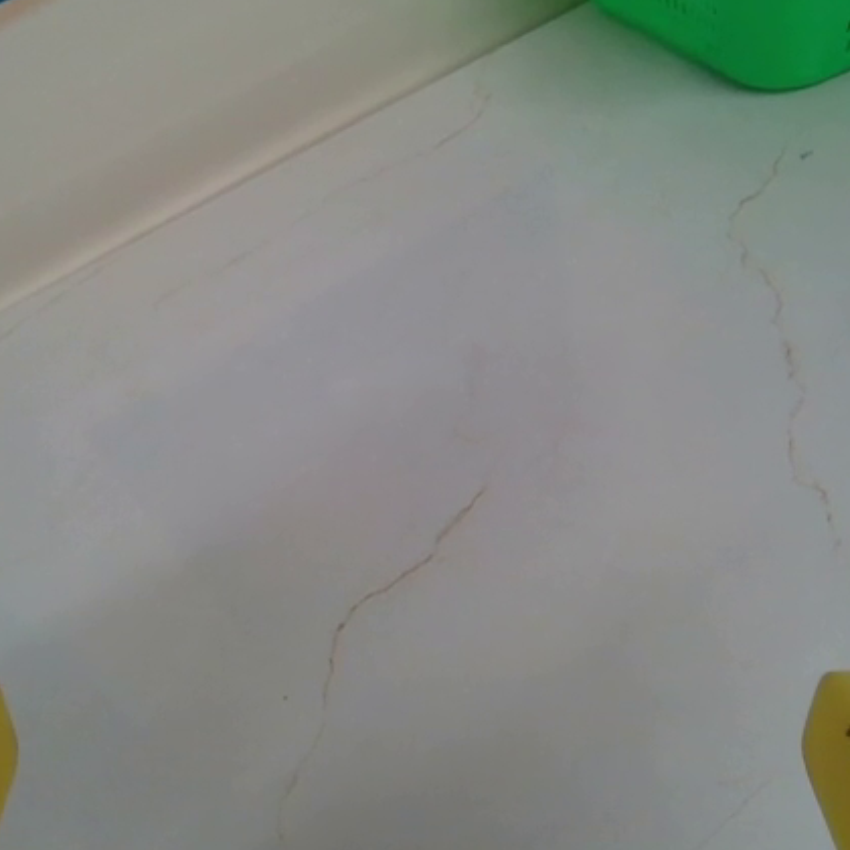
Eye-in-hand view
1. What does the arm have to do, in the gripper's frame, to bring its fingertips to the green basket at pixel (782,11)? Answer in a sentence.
The gripper-frame move from the fingertips to the green basket at pixel (782,11) is 18.1 centimetres right, 8.5 centimetres up and 35.5 centimetres forward.
